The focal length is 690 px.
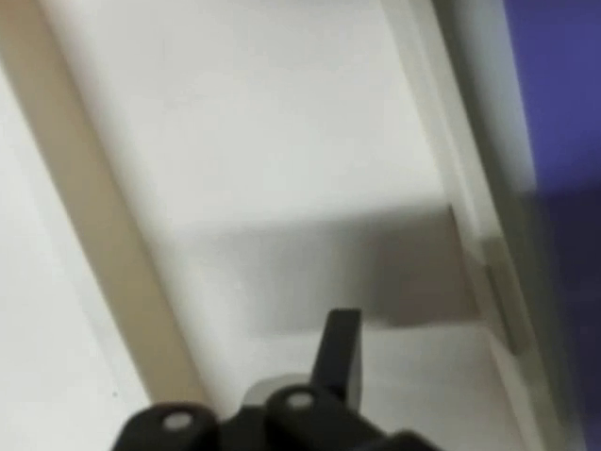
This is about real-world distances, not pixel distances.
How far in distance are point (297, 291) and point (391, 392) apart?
0.039 metres

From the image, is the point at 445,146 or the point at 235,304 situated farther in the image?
the point at 235,304

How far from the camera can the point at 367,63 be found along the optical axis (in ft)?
0.586

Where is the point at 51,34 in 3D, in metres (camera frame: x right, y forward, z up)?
(-0.060, 0.186, 0.047)

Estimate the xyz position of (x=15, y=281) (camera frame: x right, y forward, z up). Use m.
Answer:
(-0.073, 0.196, -0.015)

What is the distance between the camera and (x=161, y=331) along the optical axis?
0.616 ft

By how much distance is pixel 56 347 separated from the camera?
19.7 cm

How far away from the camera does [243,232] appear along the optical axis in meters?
0.189

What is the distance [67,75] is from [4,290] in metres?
0.059

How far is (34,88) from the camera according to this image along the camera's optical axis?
177 mm

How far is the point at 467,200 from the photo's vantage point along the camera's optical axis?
0.546 ft

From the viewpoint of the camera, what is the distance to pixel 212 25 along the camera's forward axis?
0.595ft

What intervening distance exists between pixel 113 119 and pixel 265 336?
6.8cm

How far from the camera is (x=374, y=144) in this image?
18.1cm

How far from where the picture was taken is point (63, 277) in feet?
0.637

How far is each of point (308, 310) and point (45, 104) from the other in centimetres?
8.1

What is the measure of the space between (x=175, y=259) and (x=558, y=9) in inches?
4.71

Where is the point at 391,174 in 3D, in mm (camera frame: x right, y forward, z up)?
(24, 182, 14)
